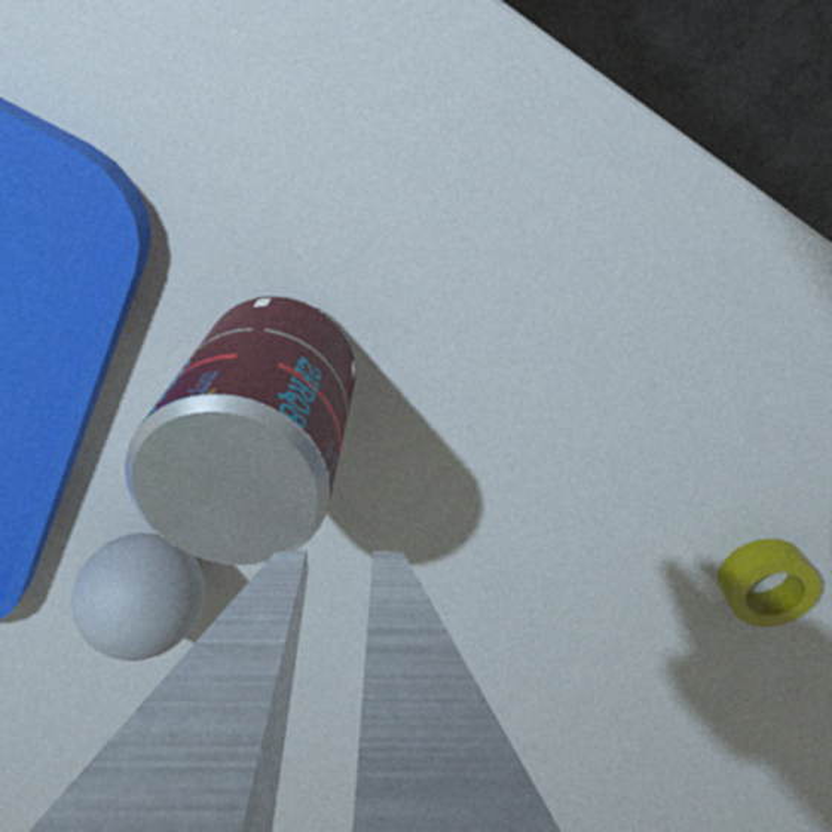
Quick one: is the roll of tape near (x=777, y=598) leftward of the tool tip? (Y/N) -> N
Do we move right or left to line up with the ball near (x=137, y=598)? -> left
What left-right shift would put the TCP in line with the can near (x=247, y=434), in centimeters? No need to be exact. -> left 4 centimeters
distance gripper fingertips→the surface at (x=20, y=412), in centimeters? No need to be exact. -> 30 centimeters
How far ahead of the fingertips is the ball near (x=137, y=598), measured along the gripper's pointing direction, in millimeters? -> 162 millimeters
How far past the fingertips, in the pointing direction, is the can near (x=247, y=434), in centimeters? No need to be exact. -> 11 centimeters
